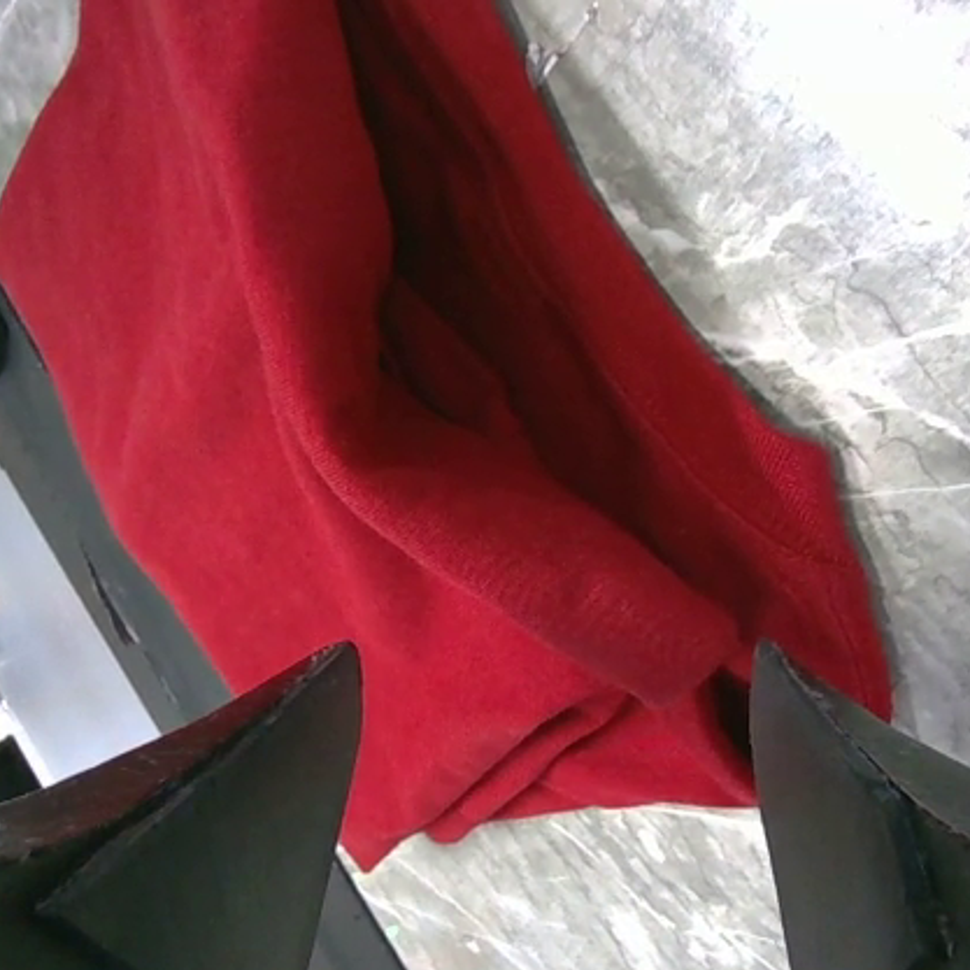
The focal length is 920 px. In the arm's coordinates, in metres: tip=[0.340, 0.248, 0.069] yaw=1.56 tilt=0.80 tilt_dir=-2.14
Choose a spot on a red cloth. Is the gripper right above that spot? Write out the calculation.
Red cloth: at (391, 405)
Spot straight below the gripper: (583, 646)
Gap right in the picture ~ -0.051 m
Gap up in the picture ~ 0.029 m
Picture right, in the arm's axes = (cos(yaw), sin(yaw)) = (cos(1.56), sin(1.56)) = (0.011, 1.000)
Picture up, in the arm's axes = (-sin(yaw), cos(yaw)) = (-1.000, 0.011)
Move = gap right * picture right + gap up * picture up = -0.051 * (0.011, 1.000) + 0.029 * (-1.000, 0.011) = (-0.030, -0.051) m
Target = tip + move = (0.340, 0.248) + (-0.030, -0.051) = (0.310, 0.197) m
Length of the move = sqrt((-0.030)**2 + (-0.051)**2) = 0.059 m
Lined up (within 0.02 m)? 0.059 >= 0.02, so no
